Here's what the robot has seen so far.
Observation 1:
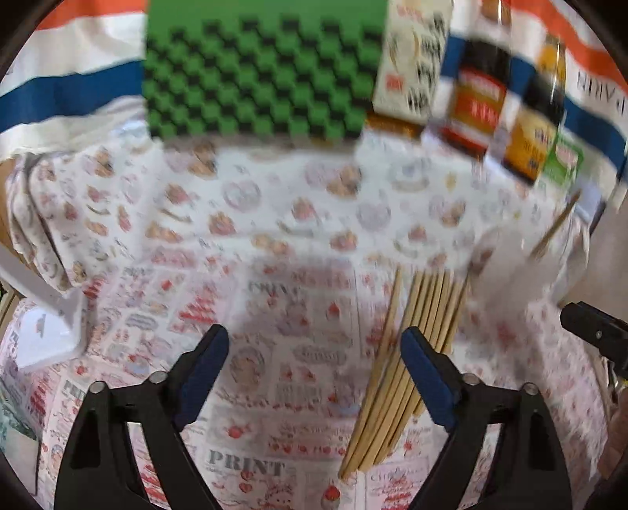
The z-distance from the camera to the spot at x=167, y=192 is 20.2 centimeters.
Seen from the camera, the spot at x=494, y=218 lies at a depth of 23.3 centimeters.
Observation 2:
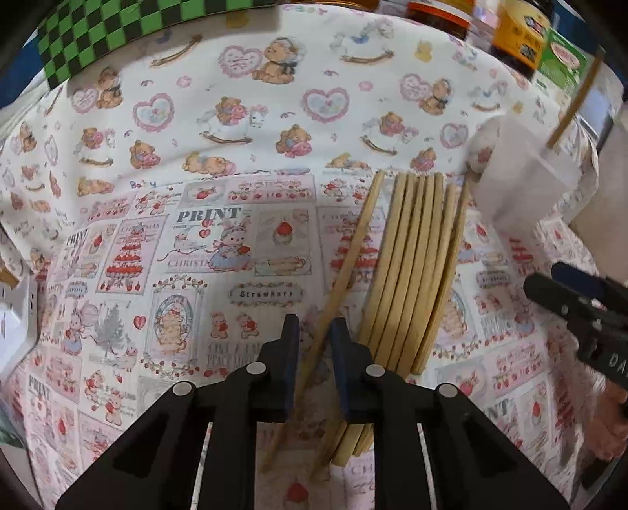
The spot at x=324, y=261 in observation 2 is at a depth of 15.4 centimeters.
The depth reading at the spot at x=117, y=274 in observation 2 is 13.8 centimeters.
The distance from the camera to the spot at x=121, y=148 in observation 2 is 13.9 centimeters.
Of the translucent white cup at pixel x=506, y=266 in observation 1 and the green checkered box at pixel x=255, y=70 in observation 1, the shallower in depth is the green checkered box.
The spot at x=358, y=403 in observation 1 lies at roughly 16.1 centimeters from the camera.
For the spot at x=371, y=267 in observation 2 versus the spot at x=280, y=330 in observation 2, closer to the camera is the spot at x=280, y=330 in observation 2.
